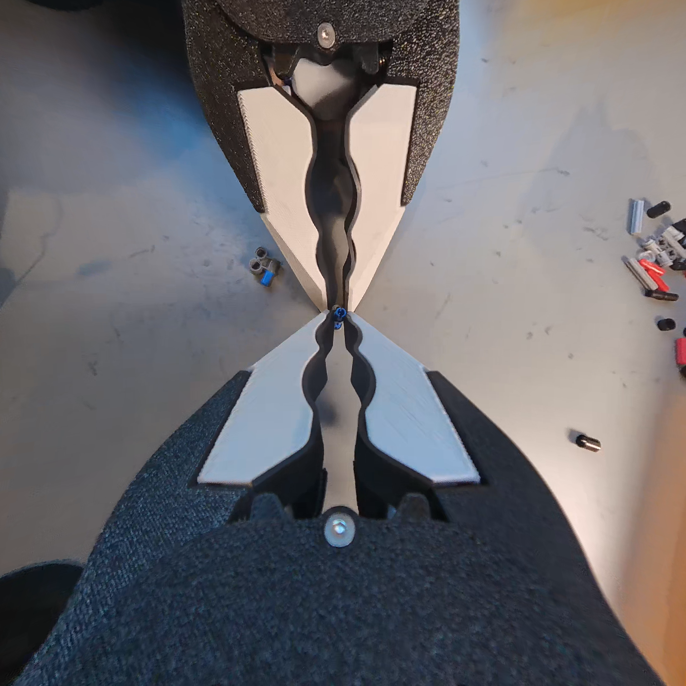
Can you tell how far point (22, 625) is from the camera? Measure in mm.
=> 126 mm
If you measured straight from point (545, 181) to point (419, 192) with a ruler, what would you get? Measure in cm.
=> 8.5 cm
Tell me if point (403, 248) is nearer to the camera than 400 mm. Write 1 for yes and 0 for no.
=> 1
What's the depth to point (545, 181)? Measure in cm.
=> 19.1 cm
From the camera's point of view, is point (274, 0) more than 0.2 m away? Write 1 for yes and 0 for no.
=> 0
